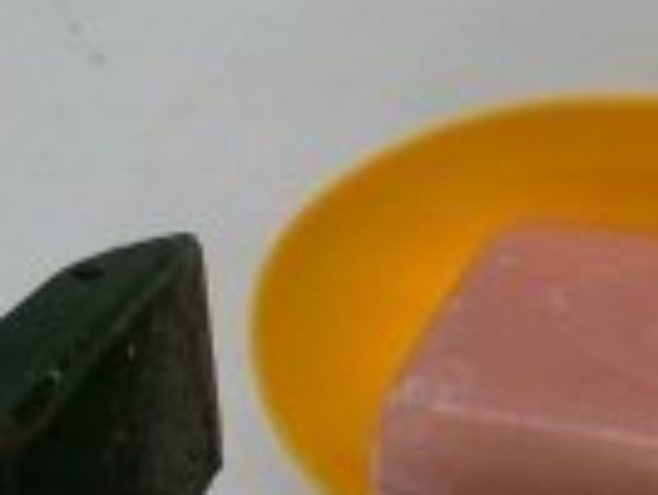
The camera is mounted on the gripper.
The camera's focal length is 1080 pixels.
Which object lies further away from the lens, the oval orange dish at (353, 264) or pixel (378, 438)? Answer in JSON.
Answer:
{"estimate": "oval orange dish at (353, 264)"}
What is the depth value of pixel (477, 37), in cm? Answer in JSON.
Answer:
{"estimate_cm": 23.8}
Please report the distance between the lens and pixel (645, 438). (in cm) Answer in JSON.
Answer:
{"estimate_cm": 11.3}
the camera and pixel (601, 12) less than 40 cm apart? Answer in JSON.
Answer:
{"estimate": true}
